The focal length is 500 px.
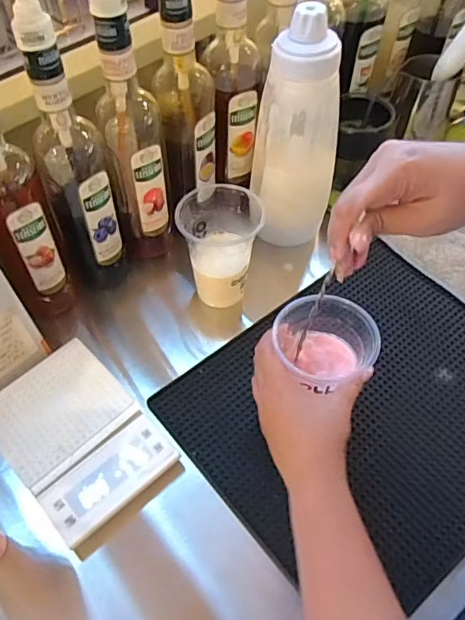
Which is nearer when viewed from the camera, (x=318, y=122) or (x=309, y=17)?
(x=309, y=17)

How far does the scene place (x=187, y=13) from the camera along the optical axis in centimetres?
48.8

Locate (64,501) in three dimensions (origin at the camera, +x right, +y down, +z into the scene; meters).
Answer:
(-0.153, 0.175, 0.445)

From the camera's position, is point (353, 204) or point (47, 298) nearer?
point (353, 204)

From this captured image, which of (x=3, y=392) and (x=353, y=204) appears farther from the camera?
(x=3, y=392)

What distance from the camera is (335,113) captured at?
55.0cm

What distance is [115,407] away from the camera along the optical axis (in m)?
0.499

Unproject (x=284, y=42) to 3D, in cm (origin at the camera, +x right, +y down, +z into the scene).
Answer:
(5.0, -26.2, 50.3)

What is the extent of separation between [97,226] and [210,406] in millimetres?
233

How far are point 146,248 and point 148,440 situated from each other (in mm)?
271

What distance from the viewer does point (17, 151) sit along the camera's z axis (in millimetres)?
469

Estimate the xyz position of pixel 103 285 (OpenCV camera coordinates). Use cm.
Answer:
(-16.6, -3.2, 63.4)

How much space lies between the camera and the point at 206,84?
1.843 feet

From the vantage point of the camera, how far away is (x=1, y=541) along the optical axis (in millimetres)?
430

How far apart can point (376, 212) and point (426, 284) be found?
1.026ft

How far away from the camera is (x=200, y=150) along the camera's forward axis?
594mm

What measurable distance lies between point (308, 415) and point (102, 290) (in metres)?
0.335

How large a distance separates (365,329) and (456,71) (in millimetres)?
455

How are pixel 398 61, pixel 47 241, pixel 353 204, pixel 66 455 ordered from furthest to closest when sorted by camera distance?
pixel 398 61 > pixel 47 241 > pixel 66 455 > pixel 353 204

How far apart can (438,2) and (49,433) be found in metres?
0.778

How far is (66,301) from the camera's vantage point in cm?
60.4

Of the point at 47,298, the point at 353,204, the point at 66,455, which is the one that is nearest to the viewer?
the point at 353,204

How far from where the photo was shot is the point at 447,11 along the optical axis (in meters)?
0.763
